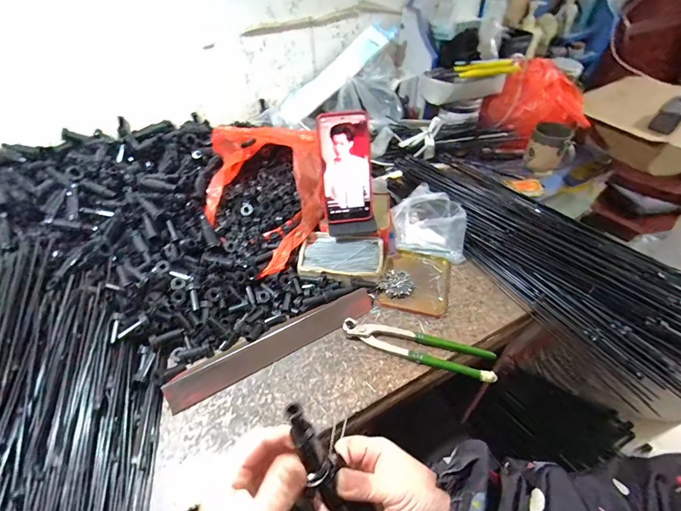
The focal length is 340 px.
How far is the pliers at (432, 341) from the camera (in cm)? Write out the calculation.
Edge pixels: (342, 328), (493, 371)
True size across the line of sight ~ 21.0 cm
Size in the image = sqrt((493 - 342)**2 + (371 - 328)**2) = 157 px
Depth = focal length * true size / size in the image = 340 * 21.0 / 157 = 45.5 cm
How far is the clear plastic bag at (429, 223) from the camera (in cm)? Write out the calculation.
Edge pixels: (425, 183), (426, 255)
True size across the line of sight ~ 12.1 cm
Size in the image = sqrt((426 - 425)**2 + (255 - 183)**2) = 72 px
Depth = focal length * true size / size in the image = 340 * 12.1 / 72 = 57.1 cm
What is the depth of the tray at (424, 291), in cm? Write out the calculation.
Edge pixels: (379, 296), (447, 310)
True size across the line of sight ~ 11.0 cm
Size in the image = sqrt((447 - 379)**2 + (310 - 296)**2) = 69 px
Depth = focal length * true size / size in the image = 340 * 11.0 / 69 = 54.2 cm
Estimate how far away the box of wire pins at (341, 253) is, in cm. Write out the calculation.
Edge pixels: (298, 256), (384, 256)
True size across the line of sight ~ 13.7 cm
Size in the image = 384 - 298 = 86 px
Depth = focal length * true size / size in the image = 340 * 13.7 / 86 = 54.2 cm
